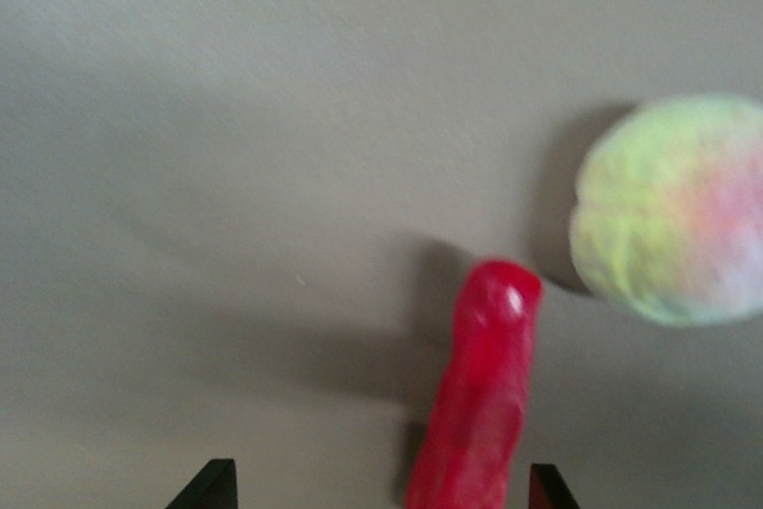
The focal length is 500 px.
which side of the image does the chili located at (478, 406) need to move toward to line up with the gripper?
left
To drag the peach-like fruit located at (696, 208) across to the chili located at (478, 406), does it go up or down in the image?
down
Where is the peach-like fruit located at (696, 208) relative to the chili located at (478, 406) in the image, left or right?
right
Does a forward move of 3.1 cm leave the gripper's fingertips short of the chili located at (478, 406)?
nope
